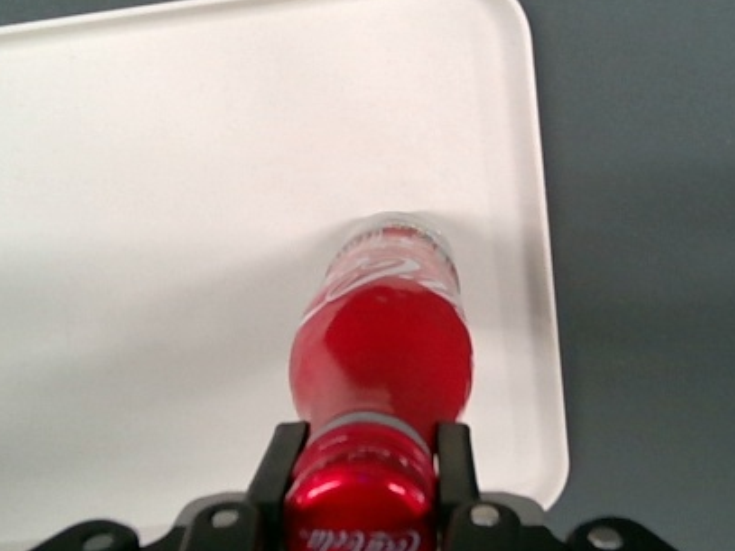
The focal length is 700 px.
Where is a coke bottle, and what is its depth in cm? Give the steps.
Position in the image: (381, 353)
Endpoints: (295, 406), (459, 412)
Apparent size = sqrt((459 - 295)^2 + (412 - 406)^2) = 164 px
Physical size: about 4.0 cm
Distance from the camera = focal length * physical size / apparent size = 700 * 4.0 / 164 = 17.1 cm
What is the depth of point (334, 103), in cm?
30.5
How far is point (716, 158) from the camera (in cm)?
31.5
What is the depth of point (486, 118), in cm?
30.7
